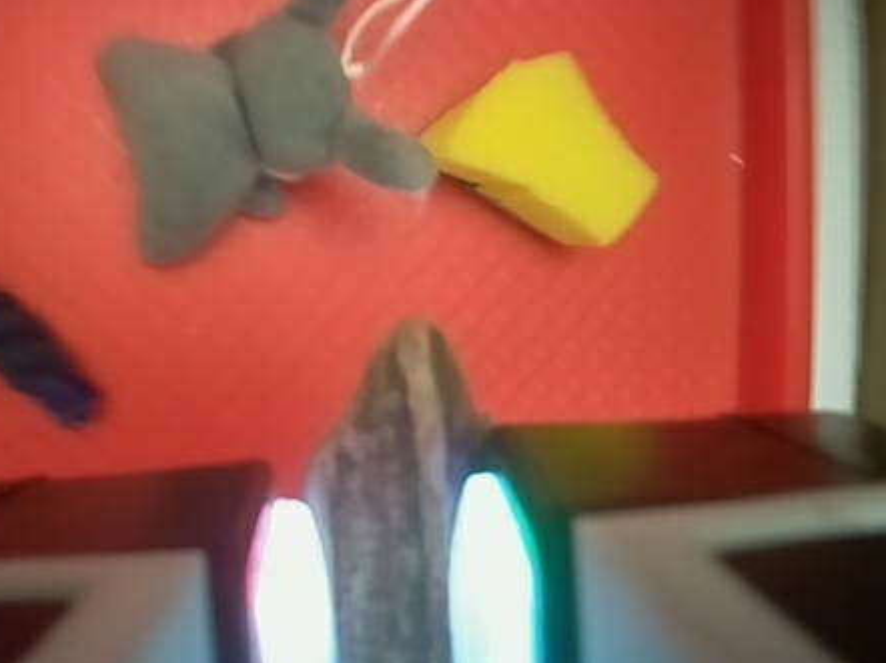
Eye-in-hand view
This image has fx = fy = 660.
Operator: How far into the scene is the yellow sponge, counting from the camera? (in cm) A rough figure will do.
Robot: 18 centimeters
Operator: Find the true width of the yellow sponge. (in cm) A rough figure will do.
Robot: 4 centimeters
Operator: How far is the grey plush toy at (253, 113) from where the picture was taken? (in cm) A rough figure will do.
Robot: 15 centimeters
